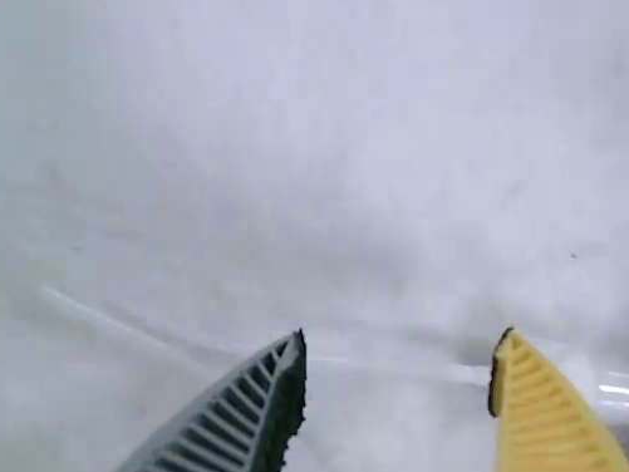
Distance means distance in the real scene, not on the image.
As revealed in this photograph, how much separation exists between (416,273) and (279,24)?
7.6 cm

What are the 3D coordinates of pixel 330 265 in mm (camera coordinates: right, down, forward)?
(4, 8, 151)

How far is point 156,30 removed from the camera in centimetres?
15.6

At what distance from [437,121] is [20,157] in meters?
0.111

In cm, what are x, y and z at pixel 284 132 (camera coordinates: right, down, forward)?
(-0.8, -2.8, 15.4)

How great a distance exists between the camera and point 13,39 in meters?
0.158

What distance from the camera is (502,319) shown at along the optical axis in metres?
0.149

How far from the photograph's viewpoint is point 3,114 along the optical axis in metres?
0.157

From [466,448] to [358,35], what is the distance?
0.375 feet

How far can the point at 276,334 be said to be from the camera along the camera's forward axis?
0.151 metres

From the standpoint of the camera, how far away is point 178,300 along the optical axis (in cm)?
15.2

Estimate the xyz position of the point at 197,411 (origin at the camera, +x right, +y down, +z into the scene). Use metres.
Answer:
(-0.020, 0.031, 0.099)

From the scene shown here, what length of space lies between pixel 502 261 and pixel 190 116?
0.092 metres

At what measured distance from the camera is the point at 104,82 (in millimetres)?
156

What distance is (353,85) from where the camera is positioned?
0.505 ft

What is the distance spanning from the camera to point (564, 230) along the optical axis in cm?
15.0

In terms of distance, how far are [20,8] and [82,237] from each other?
0.207ft

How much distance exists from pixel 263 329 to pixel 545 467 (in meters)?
0.083
